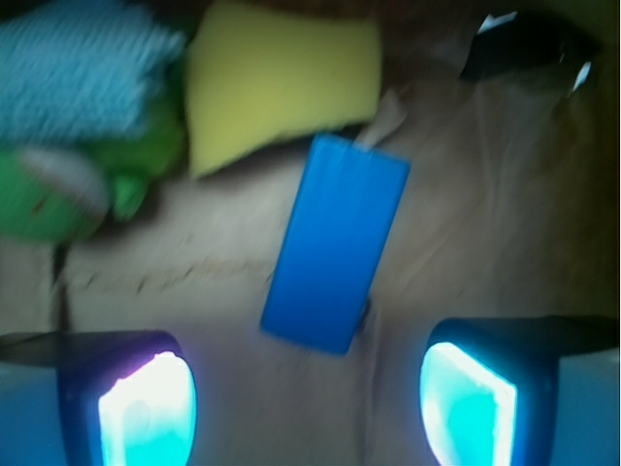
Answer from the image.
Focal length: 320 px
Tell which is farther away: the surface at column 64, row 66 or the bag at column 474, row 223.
the bag at column 474, row 223
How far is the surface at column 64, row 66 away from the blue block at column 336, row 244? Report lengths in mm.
about 79 mm
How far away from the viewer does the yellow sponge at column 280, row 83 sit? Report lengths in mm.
about 86 mm
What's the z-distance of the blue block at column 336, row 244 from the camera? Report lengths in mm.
about 97 mm
